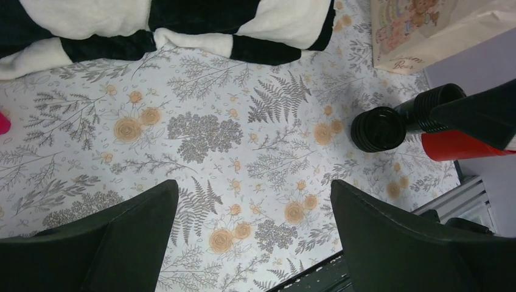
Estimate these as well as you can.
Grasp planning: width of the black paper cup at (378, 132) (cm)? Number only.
10.5
